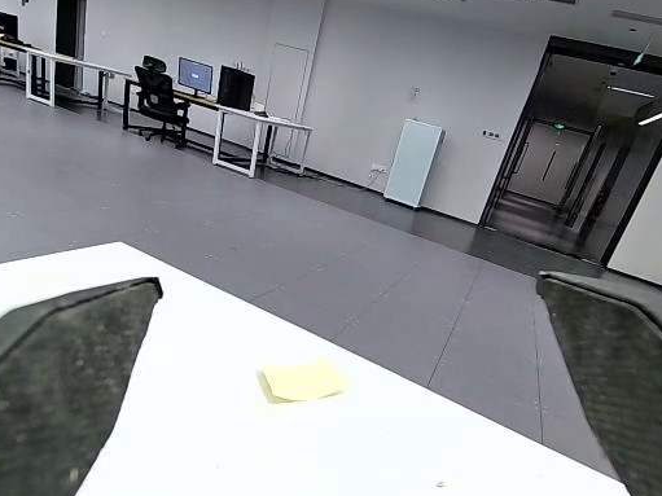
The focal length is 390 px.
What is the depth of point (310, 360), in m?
0.454
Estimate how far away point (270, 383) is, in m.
0.397
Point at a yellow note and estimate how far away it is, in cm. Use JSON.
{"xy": [302, 382], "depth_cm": 41.2}
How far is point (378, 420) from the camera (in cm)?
39.1
